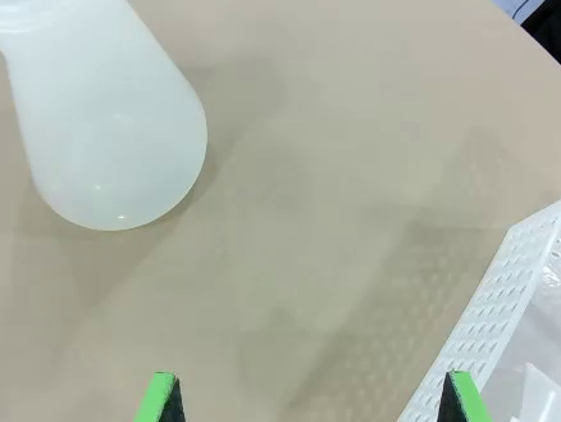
[request] What's the camera depth reading for point <74, 13>?
[reply] 0.113 m
[request] Give me the range from the camera to the frosted whitish conical flask at <104, 118>.
[reply] 0.167 m
[request] Which is the more faraway one, point <227, 59> or point <154, 167>?
[reply] point <227, 59>
[request] closest to cam between point <296, 42> and point <209, 296>?
[reply] point <209, 296>
[request] Point <504, 157> — depth?
[reply] 0.307 m
[request] What's the range from the camera to point <263, 67>?
[reply] 0.292 m
